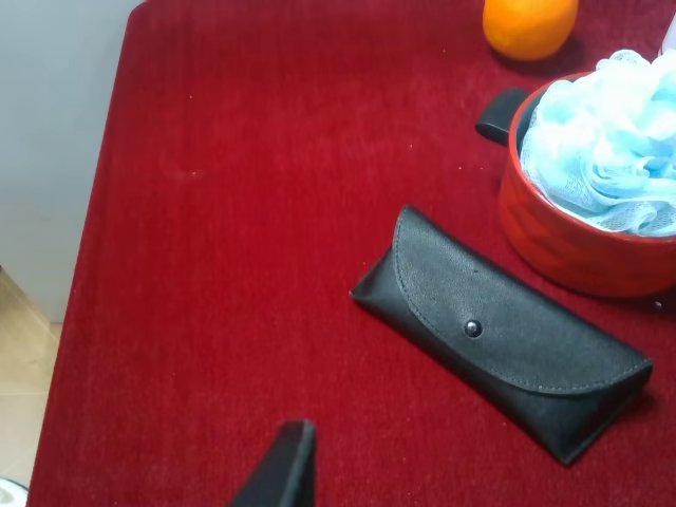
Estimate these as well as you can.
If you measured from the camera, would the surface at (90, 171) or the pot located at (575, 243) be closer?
pot located at (575, 243)
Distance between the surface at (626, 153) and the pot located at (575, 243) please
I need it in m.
0.056
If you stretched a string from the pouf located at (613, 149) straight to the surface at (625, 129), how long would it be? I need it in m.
0.012
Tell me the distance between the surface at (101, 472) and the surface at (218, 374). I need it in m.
0.078
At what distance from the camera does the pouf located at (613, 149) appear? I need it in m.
0.347
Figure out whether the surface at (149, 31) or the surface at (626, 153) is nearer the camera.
surface at (626, 153)
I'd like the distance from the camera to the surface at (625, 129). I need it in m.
0.344
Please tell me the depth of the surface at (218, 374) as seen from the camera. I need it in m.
0.374
